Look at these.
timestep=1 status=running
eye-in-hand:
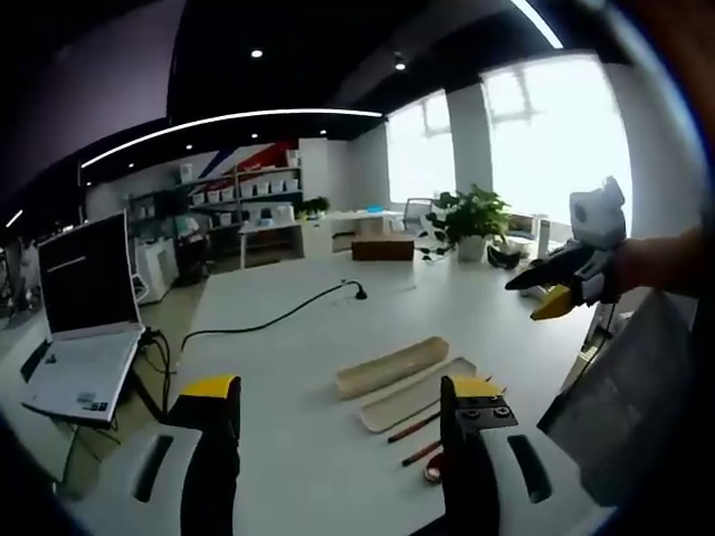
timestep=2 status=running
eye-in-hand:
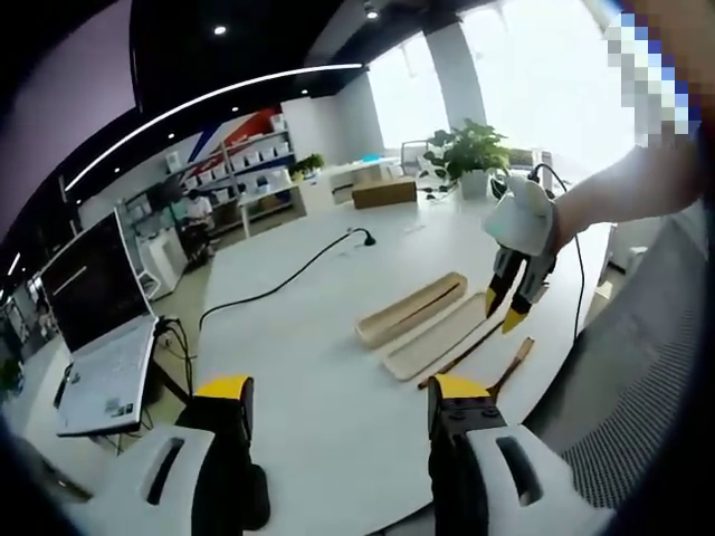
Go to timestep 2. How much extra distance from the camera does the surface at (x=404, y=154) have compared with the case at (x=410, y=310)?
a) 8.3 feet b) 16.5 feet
a)
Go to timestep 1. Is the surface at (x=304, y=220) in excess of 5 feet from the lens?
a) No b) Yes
b)
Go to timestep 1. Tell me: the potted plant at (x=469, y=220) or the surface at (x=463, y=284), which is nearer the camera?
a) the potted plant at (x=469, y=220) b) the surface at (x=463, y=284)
b)
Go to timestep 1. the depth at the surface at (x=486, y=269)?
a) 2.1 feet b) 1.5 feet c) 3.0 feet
c)
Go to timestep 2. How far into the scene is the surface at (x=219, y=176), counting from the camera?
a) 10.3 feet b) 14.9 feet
b)
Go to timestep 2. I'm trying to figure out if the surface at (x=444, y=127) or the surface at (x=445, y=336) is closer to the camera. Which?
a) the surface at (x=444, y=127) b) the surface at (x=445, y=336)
b)
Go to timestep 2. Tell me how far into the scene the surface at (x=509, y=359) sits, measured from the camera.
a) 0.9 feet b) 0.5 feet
a)
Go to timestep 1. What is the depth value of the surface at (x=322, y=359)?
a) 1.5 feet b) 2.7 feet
a)
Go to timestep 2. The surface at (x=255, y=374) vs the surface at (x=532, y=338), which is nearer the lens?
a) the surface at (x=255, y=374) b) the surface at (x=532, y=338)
b)
